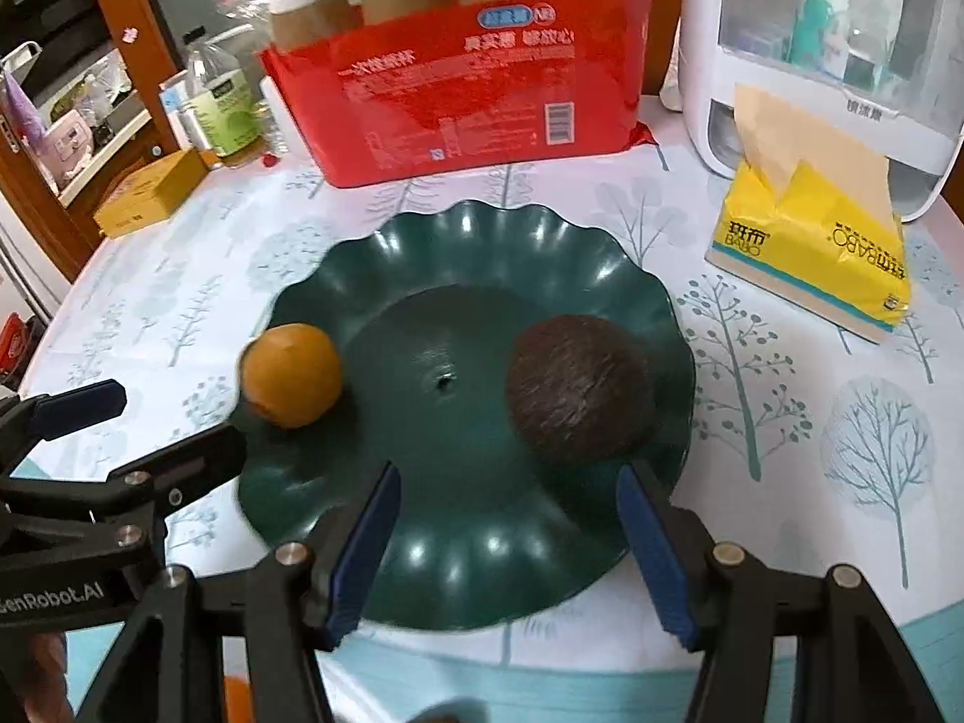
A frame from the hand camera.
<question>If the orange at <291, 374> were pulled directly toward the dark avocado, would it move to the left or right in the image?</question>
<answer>right</answer>
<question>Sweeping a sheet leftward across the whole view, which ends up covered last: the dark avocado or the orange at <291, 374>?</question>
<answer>the orange</answer>
